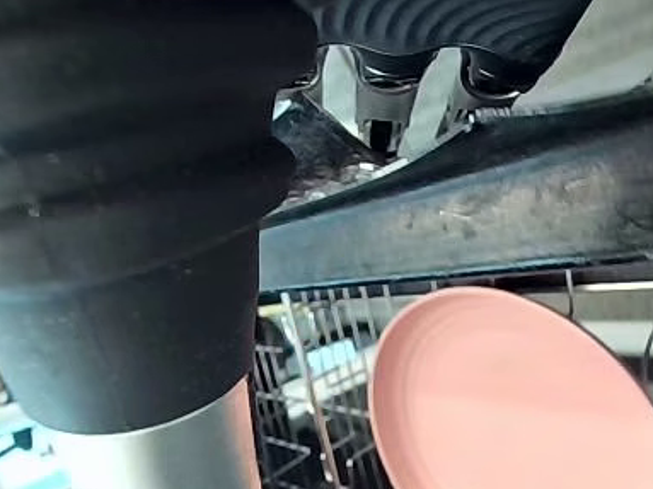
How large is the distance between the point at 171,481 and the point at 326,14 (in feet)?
0.226

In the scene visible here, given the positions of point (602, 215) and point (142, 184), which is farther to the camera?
point (602, 215)

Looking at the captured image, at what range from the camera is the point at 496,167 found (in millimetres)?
115

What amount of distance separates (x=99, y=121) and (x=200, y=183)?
0.035 feet

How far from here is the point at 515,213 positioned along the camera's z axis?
115mm

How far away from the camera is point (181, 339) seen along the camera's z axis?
0.190 feet

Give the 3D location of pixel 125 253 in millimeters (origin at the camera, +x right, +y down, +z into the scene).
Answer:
(-20, 1, 51)

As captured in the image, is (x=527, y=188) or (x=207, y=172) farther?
(x=527, y=188)

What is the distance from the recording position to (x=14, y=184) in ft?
0.158

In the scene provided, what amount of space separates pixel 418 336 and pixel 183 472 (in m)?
0.243

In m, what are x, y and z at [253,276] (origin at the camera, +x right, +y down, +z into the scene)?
(-0.009, 0.004, 0.065)

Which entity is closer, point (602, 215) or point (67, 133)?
point (67, 133)

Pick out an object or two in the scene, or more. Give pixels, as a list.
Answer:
- pink plate [524, 448]
- rack [312, 389]

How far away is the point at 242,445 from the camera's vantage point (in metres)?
0.069

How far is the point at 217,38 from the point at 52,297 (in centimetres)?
3.0

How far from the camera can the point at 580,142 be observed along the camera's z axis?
0.320 feet

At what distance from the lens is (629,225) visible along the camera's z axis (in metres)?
0.097

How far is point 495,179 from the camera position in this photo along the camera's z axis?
116 millimetres
